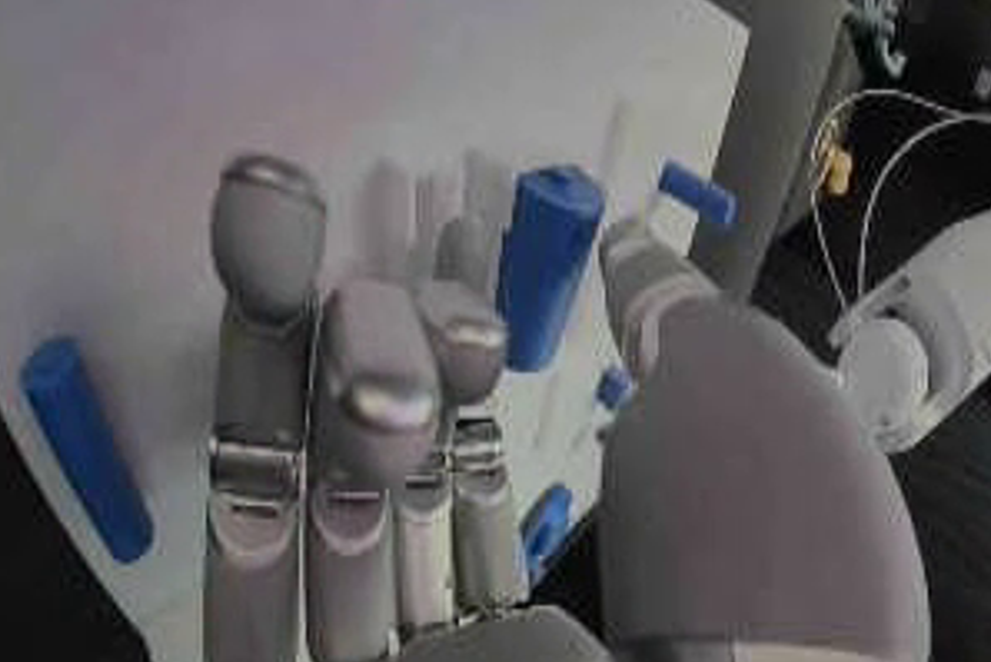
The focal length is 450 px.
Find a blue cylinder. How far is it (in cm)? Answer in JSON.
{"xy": [557, 214], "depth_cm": 13.8}
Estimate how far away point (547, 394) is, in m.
0.260
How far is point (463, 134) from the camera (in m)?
0.138
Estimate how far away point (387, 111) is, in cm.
11.5
